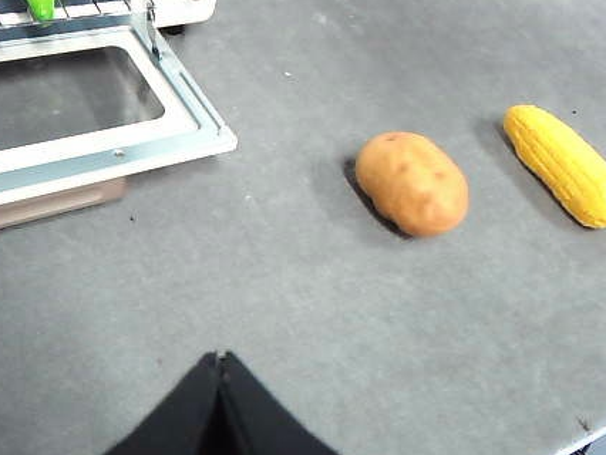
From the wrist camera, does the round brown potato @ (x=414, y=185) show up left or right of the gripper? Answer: It's right for the round brown potato @ (x=414, y=185).
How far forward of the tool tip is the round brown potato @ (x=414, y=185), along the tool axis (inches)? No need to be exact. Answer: 13 inches forward.
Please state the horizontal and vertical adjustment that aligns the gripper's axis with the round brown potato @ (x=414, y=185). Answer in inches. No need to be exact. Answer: Go 5 inches right and 2 inches down.
